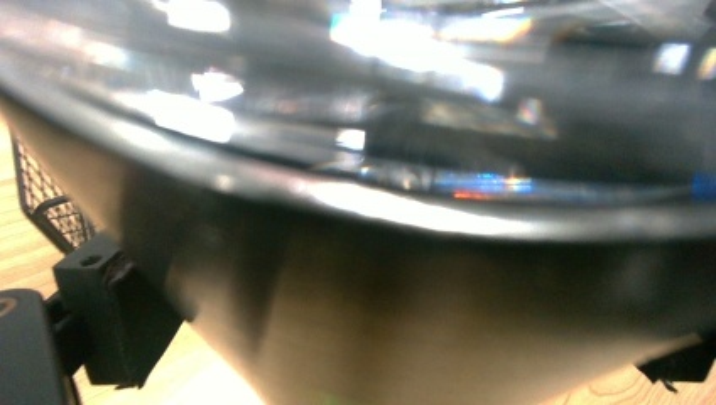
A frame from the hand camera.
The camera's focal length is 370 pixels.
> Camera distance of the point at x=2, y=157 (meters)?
0.302 meters.
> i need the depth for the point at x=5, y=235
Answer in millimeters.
257 millimeters.
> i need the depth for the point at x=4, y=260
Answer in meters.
0.245 meters.
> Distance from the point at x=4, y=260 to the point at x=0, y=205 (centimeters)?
5.5 centimeters.
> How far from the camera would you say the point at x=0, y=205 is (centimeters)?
27.3 centimeters.
